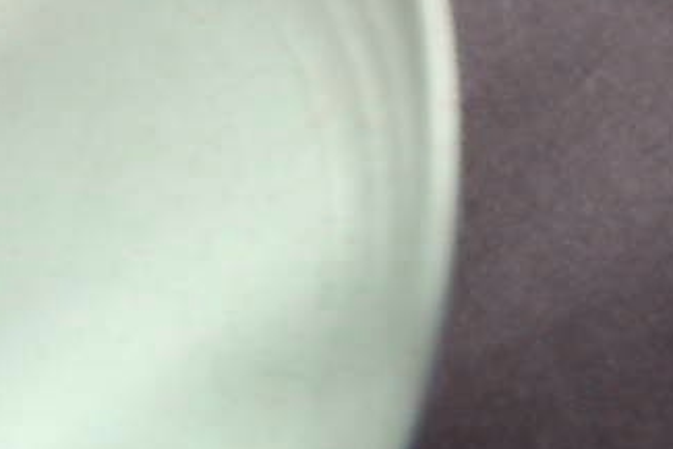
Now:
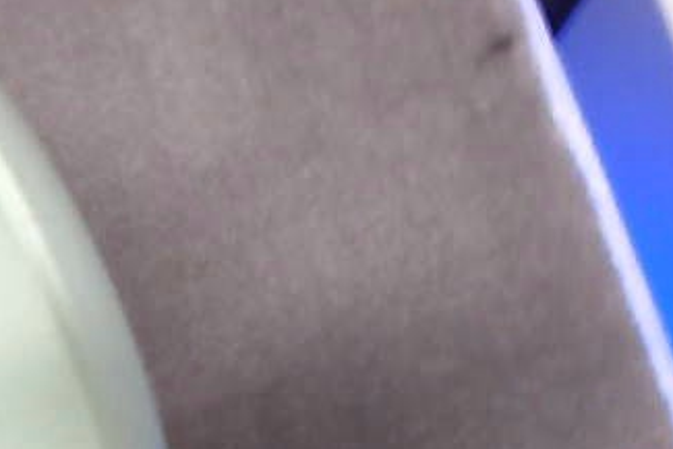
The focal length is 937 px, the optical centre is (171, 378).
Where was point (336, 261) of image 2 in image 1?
[637, 175]
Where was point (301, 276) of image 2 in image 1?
[596, 197]
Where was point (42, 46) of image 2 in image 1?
hidden
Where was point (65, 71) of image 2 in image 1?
hidden
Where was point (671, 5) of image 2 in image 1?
out of view
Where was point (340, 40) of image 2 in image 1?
out of view
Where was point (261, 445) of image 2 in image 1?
[565, 385]
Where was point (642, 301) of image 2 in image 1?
out of view
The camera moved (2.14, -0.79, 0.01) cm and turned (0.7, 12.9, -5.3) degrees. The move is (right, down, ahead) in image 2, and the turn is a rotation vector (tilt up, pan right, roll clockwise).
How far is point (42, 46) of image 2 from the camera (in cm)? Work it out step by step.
In image 1: hidden, so can't triangulate
Depth ≈ 35.4 cm
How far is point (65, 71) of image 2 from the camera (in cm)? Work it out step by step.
In image 1: hidden, so can't triangulate
Depth ≈ 34.6 cm
